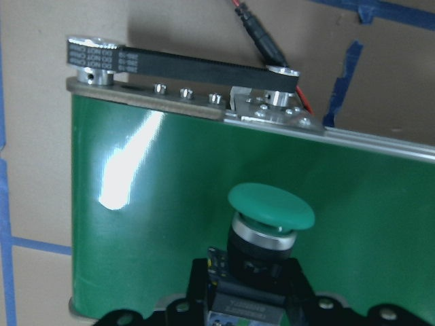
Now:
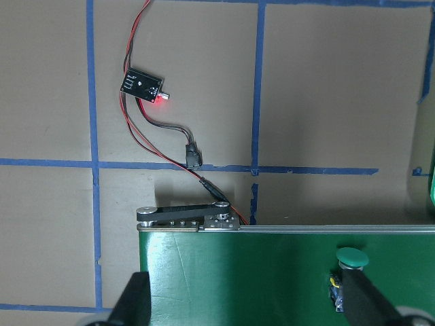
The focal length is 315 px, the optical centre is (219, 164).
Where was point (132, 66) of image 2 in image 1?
out of view
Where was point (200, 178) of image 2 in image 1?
[240, 5]
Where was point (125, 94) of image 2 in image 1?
out of view
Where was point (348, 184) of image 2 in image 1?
out of view
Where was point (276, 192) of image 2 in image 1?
[395, 72]
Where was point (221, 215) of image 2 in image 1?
[279, 96]
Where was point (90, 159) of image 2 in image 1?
out of view
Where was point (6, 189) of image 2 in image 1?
out of view
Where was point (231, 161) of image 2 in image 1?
out of view
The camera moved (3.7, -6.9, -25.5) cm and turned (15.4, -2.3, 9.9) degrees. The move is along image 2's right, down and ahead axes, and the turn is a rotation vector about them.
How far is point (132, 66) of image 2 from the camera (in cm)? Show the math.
In image 1: out of view, so can't triangulate
Depth ~ 45.6 cm
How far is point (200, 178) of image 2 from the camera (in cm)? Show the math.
In image 1: (240, 5)
Lens distortion: small
Corrected for the turn = (240, 5) rotated by (-15.4, 2.3, -9.9) degrees = (232, 98)
Disparity in y = 98 - 178 = -80 px
Pixels from centre = 98 - 164 = -66 px
Depth = (focal length * move down - pixels from centre * move ahead) / disparity = (315 * (-6.9) - (-66) * (-25.5)) / (-80) = (-2173.5 - 1683) / (-80) = -3856.5 / (-80) = 48.2 cm
